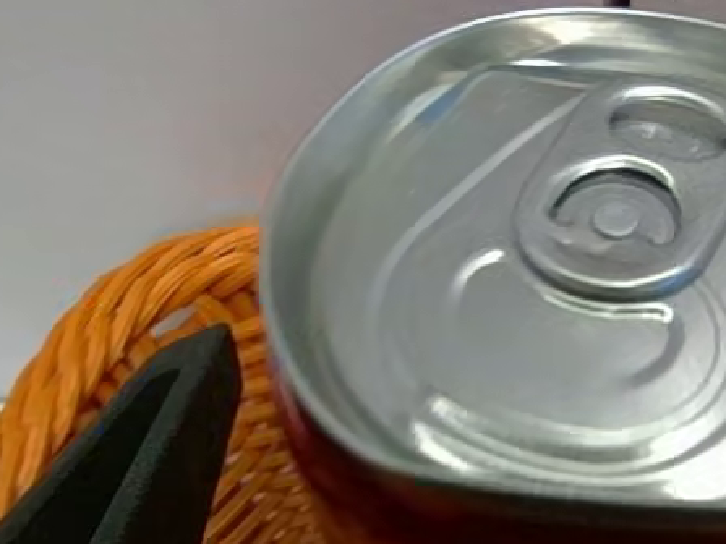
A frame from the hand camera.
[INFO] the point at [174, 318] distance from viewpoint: 192 mm
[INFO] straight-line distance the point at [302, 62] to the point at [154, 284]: 49 mm
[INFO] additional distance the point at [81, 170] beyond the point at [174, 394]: 104 mm
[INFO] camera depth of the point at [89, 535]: 91 mm
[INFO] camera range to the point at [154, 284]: 194 mm
